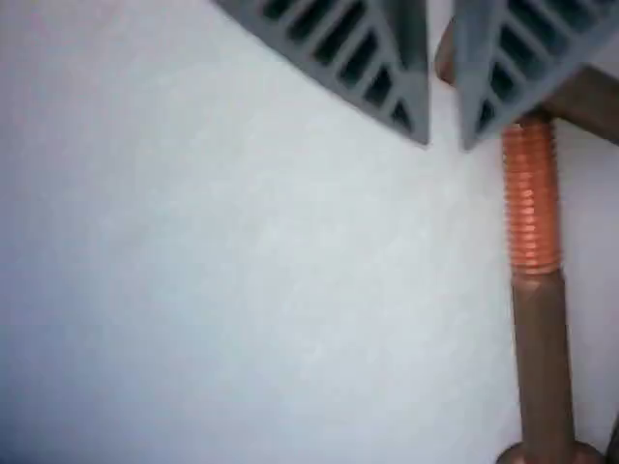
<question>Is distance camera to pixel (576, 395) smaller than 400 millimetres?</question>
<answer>Yes</answer>
